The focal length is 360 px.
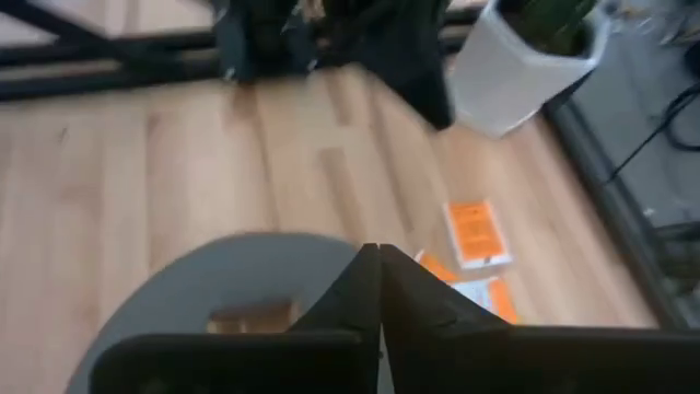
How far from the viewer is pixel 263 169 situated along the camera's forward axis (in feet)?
1.380

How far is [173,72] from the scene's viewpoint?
446 mm

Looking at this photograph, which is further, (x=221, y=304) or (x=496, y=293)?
(x=496, y=293)

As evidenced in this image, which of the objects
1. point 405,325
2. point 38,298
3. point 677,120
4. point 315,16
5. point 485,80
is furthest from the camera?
point 677,120

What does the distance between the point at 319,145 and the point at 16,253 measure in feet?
1.098

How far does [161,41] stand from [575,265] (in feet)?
1.921

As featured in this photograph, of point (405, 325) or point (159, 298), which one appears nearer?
point (405, 325)

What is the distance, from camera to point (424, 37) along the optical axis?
0.598ft

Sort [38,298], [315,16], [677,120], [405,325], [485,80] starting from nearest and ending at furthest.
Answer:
1. [405,325]
2. [38,298]
3. [485,80]
4. [315,16]
5. [677,120]

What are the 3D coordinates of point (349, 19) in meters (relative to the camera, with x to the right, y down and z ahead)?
(0.001, -0.091, 0.177)

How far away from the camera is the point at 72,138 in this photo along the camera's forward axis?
411 millimetres

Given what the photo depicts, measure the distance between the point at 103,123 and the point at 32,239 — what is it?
15.0 centimetres

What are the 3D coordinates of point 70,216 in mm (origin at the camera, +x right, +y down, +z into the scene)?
(-294, 17, 373)

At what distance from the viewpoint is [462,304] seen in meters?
0.067

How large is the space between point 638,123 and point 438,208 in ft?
6.025

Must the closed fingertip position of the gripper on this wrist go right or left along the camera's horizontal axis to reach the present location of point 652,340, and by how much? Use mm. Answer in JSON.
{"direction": "right", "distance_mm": 20}

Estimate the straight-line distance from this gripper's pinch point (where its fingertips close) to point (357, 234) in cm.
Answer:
29.1

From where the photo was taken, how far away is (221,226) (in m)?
0.387

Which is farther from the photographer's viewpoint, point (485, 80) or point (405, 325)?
point (485, 80)

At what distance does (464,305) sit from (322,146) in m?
0.389

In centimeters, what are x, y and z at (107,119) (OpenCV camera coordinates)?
(-29.0, -9.7, 42.6)

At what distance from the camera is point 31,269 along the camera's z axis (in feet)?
1.139

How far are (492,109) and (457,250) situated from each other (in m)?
0.180

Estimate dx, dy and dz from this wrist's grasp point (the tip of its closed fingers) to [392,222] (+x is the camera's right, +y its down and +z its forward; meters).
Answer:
(0.042, 0.008, 0.301)

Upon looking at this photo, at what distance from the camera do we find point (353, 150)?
1.460 ft

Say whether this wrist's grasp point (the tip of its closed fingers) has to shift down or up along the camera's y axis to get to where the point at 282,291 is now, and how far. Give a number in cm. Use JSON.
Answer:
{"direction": "down", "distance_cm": 7.5}

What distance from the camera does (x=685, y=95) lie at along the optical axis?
1.670 meters
